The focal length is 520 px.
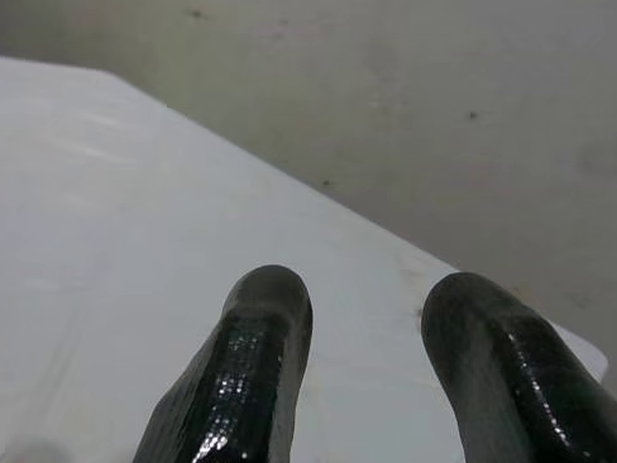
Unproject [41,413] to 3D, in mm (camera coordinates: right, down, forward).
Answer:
(-99, 67, 191)

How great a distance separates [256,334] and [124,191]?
1.202ft

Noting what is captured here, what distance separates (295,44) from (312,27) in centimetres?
3.8

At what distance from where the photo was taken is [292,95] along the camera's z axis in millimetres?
816

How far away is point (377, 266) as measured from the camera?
422 millimetres

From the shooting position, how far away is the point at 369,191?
2.603 feet

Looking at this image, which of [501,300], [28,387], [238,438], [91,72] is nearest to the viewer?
[238,438]

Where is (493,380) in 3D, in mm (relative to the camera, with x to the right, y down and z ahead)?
(26, 21, 70)

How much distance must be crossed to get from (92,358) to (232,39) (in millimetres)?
722

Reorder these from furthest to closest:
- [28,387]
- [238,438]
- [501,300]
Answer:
[28,387], [501,300], [238,438]

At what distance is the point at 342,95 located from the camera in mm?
787

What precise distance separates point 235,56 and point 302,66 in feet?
0.400

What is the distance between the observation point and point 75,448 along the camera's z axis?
0.182 meters

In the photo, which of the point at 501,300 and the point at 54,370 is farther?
the point at 54,370

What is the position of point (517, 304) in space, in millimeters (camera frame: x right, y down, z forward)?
(34, 12, 82)

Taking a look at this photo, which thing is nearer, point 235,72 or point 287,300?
point 287,300

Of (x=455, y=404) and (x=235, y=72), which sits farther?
(x=235, y=72)

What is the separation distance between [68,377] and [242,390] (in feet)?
0.584

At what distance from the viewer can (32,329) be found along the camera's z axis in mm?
231

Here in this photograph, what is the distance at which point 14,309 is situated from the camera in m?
0.240

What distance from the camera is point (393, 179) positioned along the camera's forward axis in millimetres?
780

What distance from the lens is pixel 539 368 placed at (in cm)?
6.6

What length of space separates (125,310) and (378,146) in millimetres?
578
